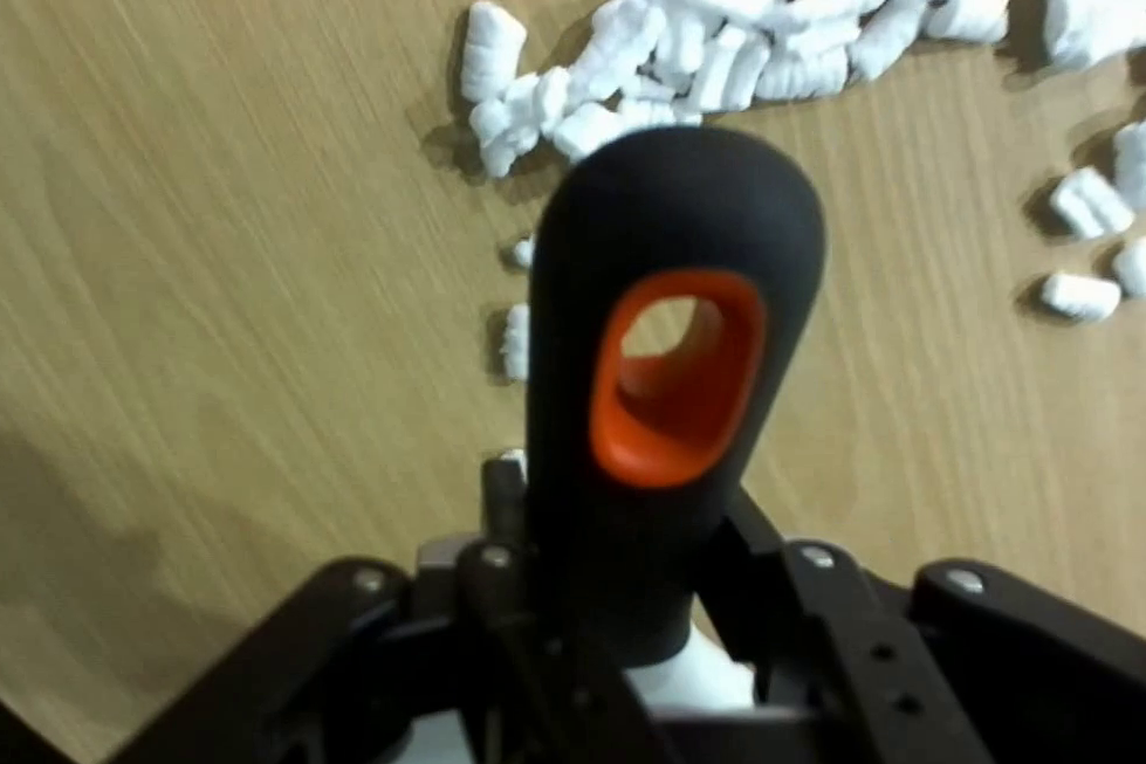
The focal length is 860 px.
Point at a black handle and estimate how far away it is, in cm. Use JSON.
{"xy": [673, 198], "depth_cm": 9.8}
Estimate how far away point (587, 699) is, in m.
0.089
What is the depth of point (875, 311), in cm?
32.8
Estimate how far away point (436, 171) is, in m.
0.313
